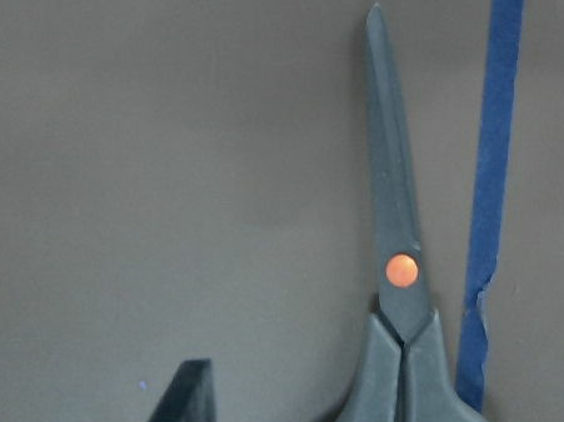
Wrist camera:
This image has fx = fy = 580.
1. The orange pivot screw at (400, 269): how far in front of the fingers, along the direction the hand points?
About 2.4 cm.
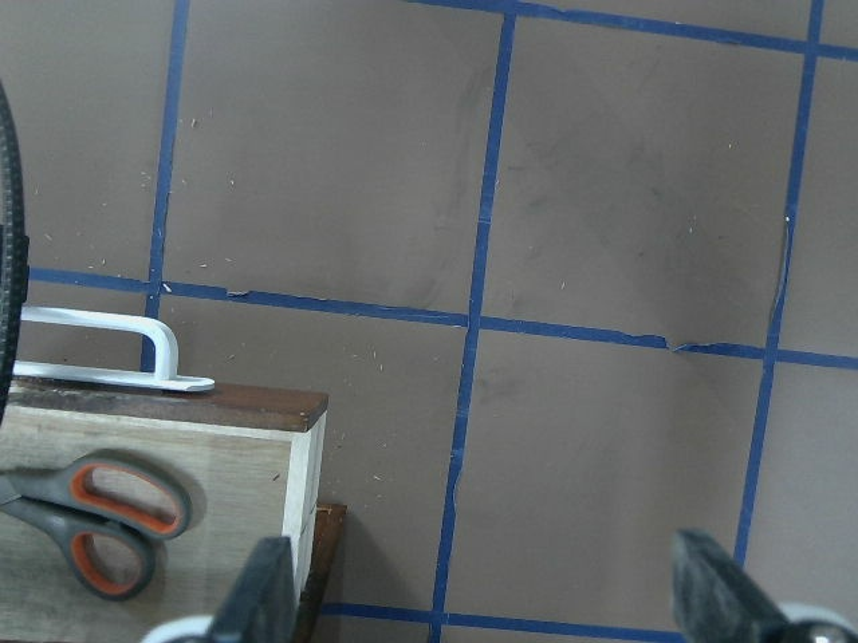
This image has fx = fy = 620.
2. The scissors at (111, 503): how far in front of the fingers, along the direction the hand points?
About 18.3 cm.
